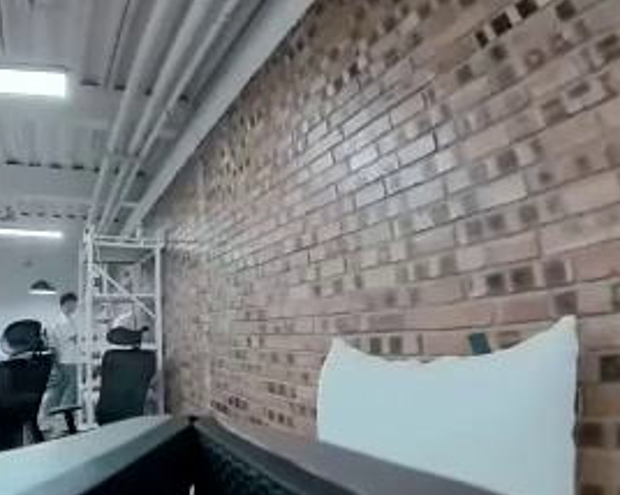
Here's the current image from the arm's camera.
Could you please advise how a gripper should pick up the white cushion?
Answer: Pinch it gently by an edge or corner, since it looks soft and should squash easily.
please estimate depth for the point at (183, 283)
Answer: around 2.27 meters
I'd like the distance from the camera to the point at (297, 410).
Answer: around 1.25 meters
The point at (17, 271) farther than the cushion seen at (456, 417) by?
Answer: around 2.85 meters
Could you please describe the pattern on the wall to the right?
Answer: It has rows of reddish-brown bricks with darker, squarish bricks scattered among them.
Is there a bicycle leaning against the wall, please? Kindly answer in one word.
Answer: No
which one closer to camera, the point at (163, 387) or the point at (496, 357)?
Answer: the point at (496, 357)
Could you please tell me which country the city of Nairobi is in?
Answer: Nairobi is in Kenya.
